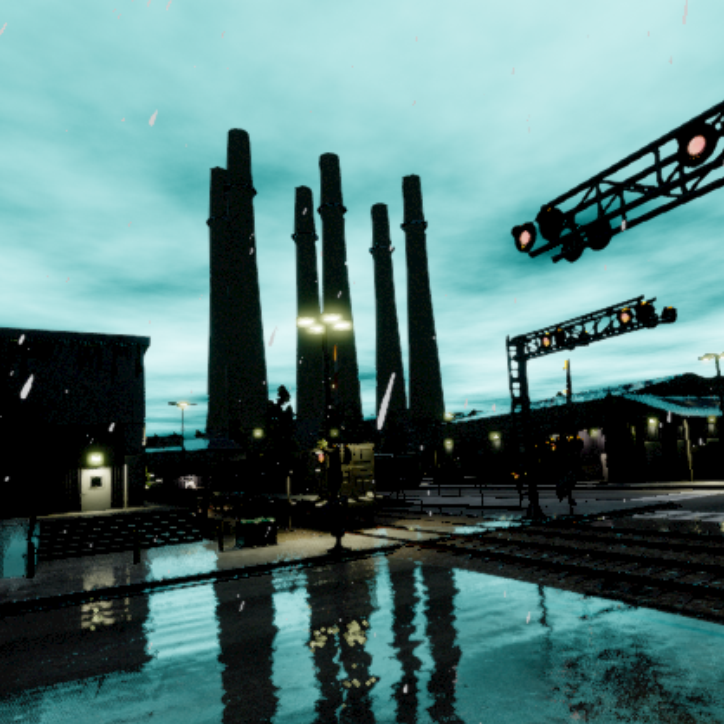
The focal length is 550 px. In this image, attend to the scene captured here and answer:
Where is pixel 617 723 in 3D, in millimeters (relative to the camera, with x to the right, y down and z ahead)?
(3080, 4364, 6097)

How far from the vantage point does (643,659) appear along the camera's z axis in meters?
7.96

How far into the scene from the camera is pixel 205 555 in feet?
70.3

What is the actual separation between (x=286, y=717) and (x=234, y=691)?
143cm

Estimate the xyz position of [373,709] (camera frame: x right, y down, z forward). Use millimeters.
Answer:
(170, 4720, 7117)

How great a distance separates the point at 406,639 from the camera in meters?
9.90

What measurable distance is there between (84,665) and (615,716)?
905 centimetres

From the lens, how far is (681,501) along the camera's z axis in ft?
102

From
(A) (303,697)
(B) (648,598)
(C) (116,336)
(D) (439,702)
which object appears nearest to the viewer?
(D) (439,702)

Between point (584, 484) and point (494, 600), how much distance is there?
135ft

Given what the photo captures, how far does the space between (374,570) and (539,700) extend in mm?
10441

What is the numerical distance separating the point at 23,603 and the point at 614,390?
54026 millimetres

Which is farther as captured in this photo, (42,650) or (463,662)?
(42,650)

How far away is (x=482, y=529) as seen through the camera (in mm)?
23057

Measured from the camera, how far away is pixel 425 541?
21.0 m

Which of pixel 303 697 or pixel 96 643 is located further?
pixel 96 643

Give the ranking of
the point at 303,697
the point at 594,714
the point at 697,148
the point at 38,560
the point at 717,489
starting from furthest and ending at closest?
the point at 717,489 → the point at 38,560 → the point at 697,148 → the point at 303,697 → the point at 594,714

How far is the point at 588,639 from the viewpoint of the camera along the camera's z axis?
29.6ft

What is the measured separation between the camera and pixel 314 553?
1975 cm

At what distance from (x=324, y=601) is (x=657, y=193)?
38.1 feet

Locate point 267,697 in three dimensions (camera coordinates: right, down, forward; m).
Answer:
(-1.36, 4.95, 7.86)

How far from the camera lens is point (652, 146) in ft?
34.5

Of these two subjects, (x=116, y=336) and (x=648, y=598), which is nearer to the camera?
(x=648, y=598)
